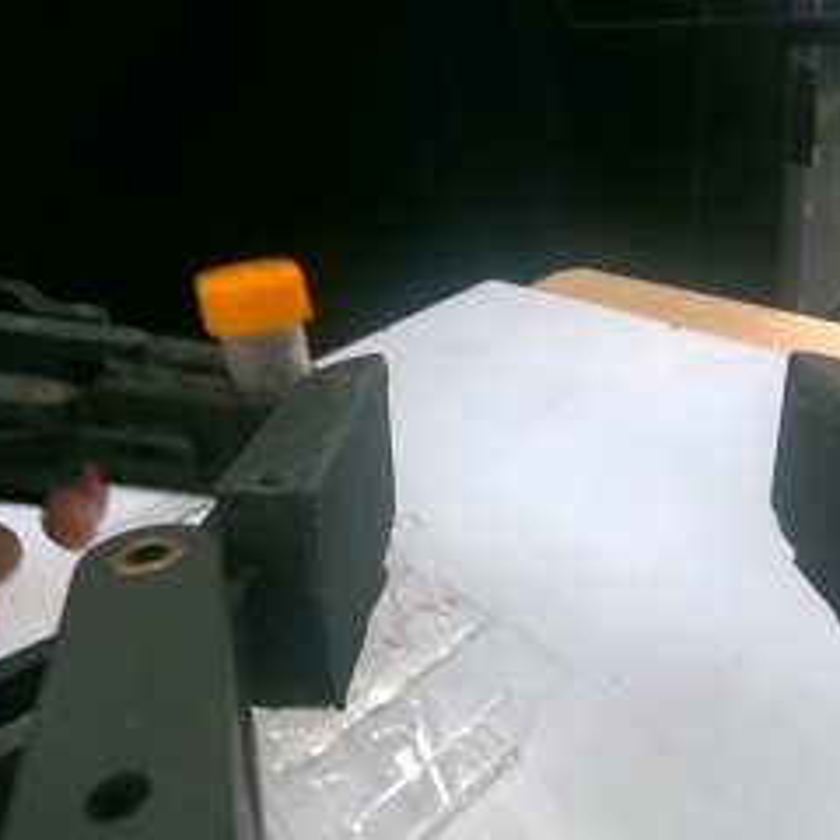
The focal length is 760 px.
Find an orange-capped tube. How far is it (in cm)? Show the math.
Position in the image: (250, 292)
Opposite edges: (217, 339), (306, 321)
Size in the image = sqrt((306 - 217)^2 + (339 - 321)^2) = 91 px
Physical size: about 1.8 cm
Depth = focal length * physical size / size in the image = 760 * 1.8 / 91 = 15.0 cm
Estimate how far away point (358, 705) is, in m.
0.217
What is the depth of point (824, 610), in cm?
32.1
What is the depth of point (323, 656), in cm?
7.6
